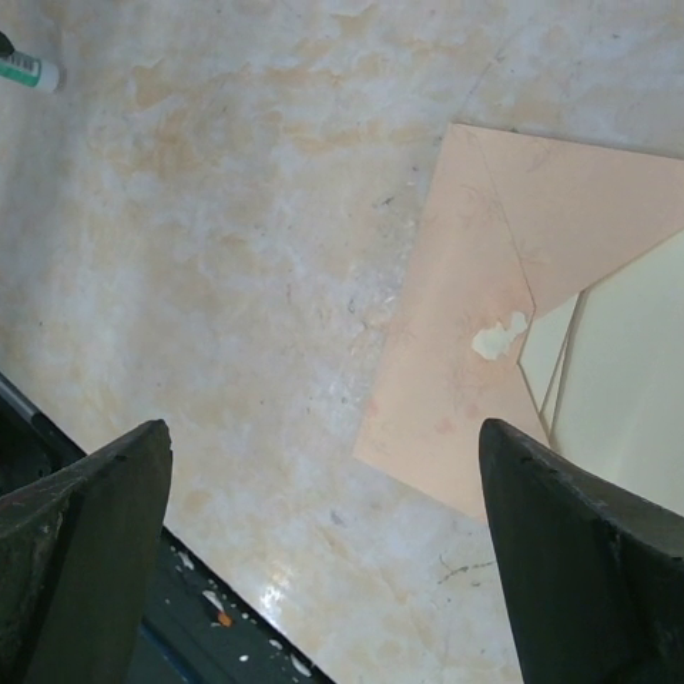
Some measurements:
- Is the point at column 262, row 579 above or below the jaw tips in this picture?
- below
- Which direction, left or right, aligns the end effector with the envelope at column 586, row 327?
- right
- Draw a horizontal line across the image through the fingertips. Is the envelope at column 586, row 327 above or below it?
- above
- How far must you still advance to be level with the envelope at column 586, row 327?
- 0.082m
